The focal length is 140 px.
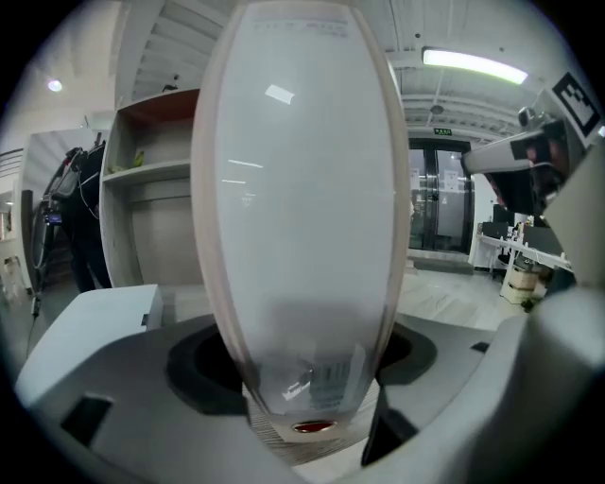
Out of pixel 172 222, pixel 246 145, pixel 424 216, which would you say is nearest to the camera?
pixel 246 145

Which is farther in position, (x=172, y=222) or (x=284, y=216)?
(x=172, y=222)

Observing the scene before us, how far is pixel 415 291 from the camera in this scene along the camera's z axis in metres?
0.343

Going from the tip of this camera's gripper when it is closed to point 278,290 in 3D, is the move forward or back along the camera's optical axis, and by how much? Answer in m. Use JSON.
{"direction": "back", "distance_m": 0.062}

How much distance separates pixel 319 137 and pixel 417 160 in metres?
3.625

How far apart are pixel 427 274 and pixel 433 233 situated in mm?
1032

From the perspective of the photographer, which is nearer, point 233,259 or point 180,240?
point 233,259

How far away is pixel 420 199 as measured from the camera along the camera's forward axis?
95.37 inches

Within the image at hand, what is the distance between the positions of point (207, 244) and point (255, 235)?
0.019 meters

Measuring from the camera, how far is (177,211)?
345 mm

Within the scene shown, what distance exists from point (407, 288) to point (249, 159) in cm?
48.8

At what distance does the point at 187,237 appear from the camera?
0.369m

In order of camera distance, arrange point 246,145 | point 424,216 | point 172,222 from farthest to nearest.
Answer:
1. point 424,216
2. point 172,222
3. point 246,145

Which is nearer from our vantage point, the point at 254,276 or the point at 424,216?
the point at 254,276

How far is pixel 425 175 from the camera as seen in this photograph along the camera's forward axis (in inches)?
88.60

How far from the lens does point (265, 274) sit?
0.047 meters

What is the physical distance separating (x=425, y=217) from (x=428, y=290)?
3.016 metres

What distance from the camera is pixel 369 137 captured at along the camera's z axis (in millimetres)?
42

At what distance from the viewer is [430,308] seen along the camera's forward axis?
26.1cm

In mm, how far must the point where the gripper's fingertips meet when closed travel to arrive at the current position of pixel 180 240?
475

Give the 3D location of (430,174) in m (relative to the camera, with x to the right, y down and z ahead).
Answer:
(2.538, -1.341, 2.179)

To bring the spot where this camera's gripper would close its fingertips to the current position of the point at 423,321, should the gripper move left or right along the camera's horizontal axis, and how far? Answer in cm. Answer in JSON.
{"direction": "right", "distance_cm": 5.1}

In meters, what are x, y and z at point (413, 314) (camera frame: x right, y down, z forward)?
(0.244, 0.167, 0.254)

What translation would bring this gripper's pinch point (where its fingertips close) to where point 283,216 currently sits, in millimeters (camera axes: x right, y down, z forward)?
(-15, -61, -65)

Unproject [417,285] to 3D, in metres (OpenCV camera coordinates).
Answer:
(0.357, 0.142, 0.375)

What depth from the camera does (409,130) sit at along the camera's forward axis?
6.420 feet

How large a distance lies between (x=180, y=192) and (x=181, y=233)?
12.7 centimetres
